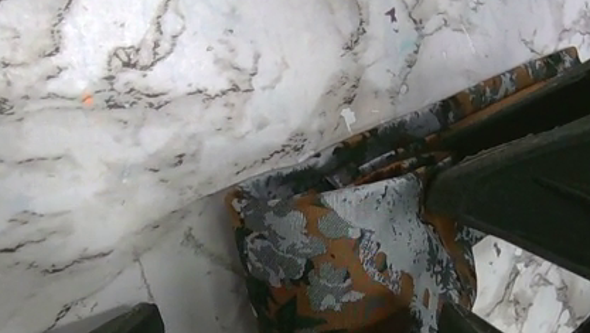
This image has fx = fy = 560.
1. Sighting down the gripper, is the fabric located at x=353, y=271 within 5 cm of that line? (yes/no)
yes
